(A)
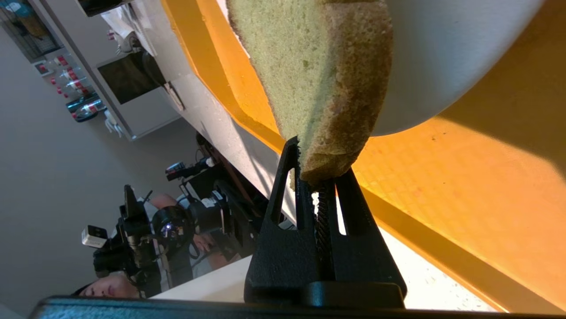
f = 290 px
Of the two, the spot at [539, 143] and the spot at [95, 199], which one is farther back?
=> The spot at [95, 199] is the farther one.
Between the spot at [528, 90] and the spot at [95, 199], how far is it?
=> My estimate is 2555 millimeters.
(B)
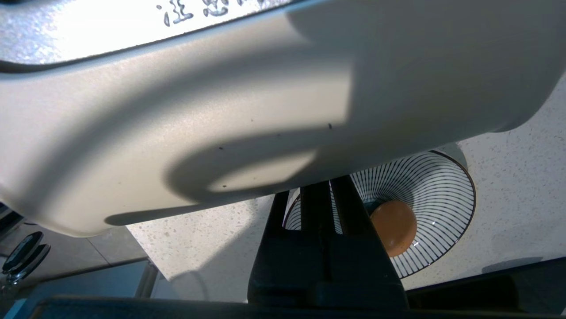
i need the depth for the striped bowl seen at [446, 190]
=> 266 millimeters.
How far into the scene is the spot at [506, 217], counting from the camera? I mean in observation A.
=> Close to 118 millimeters.
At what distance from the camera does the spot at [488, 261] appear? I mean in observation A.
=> It's roughly 137 millimeters from the lens.
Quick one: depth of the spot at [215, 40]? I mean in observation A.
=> It's roughly 301 millimeters from the lens.
